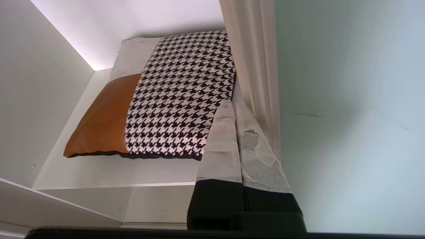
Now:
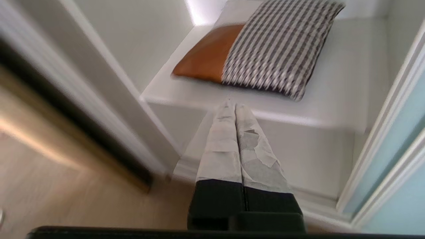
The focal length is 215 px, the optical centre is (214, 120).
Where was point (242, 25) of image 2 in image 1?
[139, 74]
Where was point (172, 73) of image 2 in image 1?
[64, 156]
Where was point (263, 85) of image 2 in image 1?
[177, 150]
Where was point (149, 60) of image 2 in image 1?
[34, 138]
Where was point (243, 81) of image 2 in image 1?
[153, 149]
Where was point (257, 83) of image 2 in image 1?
[169, 150]
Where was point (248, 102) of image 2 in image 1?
[168, 167]
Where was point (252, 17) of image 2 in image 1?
[149, 62]
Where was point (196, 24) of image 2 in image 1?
[95, 69]
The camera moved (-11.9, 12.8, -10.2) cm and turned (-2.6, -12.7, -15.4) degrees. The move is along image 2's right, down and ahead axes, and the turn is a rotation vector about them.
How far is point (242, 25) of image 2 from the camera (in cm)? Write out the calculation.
Match in image 1: (139, 74)
Lens distortion: small
With the camera's turn undone = (139, 74) rotated by (2.6, 12.7, 15.4) degrees = (204, 54)
Shift in x = 204 - 242 = -38 px
Pixels from centre = 204 - 214 = -10 px
Depth = (focal length × move right - pixels from centre × move ahead) / shift = (215 × (-11.9) - (-10) × (-10.2)) / (-38) = (-2558.5 - 102) / (-38) = -2660.5 / (-38) = 70.0 cm
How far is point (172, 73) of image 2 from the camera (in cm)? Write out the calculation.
Match in image 1: (64, 156)
Lens distortion: small
With the camera's turn undone = (64, 156) rotated by (2.6, 12.7, 15.4) degrees = (124, 112)
Shift in x = 124 - 172 = -48 px
Pixels from centre = 124 - 214 = -90 px
Depth = (focal length × move right - pixels from centre × move ahead) / shift = (215 × (-11.9) - (-90) × (-10.2)) / (-48) = (-2558.5 - 918) / (-48) = -3476.5 / (-48) = 72.4 cm
